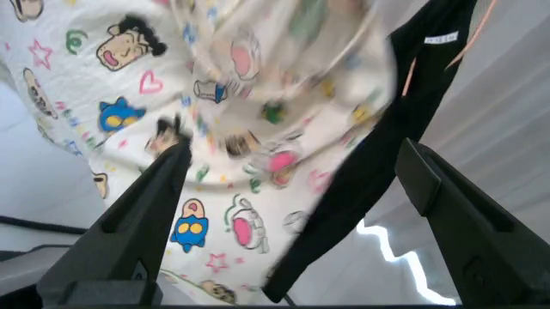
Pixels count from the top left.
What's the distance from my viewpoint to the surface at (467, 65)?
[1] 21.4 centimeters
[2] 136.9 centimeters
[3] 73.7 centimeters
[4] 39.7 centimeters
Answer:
[3] 73.7 centimeters
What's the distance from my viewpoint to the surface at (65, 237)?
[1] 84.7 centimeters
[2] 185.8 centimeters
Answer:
[1] 84.7 centimeters
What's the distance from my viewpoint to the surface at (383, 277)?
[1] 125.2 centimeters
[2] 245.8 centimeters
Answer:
[1] 125.2 centimeters
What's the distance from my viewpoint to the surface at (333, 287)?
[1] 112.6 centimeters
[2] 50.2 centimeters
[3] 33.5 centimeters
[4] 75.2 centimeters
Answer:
[1] 112.6 centimeters
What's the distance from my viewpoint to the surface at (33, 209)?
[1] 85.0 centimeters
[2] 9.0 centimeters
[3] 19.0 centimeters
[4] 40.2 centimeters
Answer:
[1] 85.0 centimeters
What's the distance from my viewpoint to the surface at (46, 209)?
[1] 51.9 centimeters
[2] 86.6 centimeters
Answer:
[2] 86.6 centimeters
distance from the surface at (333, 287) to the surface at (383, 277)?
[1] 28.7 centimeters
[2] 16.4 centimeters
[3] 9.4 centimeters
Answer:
[1] 28.7 centimeters
